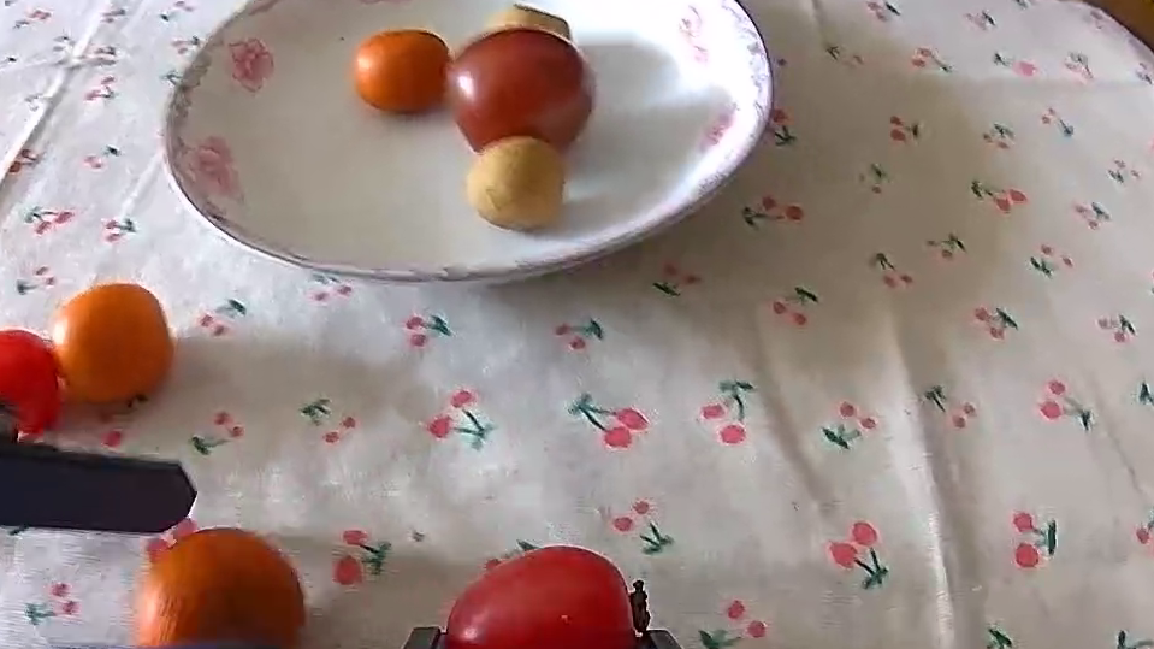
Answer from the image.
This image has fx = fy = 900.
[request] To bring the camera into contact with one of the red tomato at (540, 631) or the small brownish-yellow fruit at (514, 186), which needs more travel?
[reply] The small brownish-yellow fruit
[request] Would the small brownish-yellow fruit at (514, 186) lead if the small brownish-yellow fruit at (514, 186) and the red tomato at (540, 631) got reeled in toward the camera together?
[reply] No
